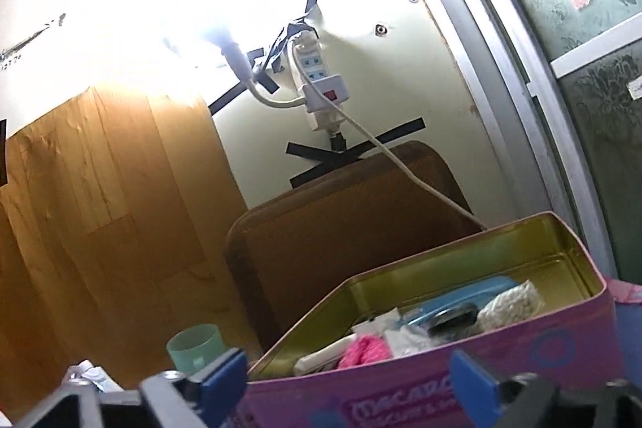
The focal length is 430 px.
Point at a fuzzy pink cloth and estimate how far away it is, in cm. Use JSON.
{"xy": [368, 350], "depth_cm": 35.9}
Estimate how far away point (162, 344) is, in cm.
63.4
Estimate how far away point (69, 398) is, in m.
0.072
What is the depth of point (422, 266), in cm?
57.3
